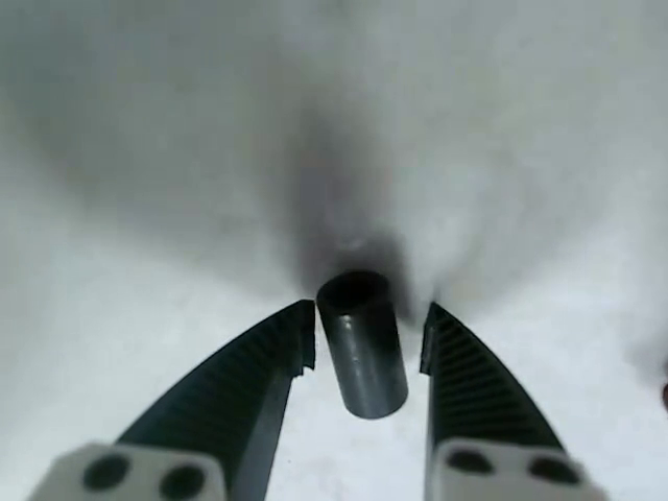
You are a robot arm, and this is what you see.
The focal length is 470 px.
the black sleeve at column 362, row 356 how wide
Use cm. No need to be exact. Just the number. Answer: 2
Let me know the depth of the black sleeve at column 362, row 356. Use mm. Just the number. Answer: 117
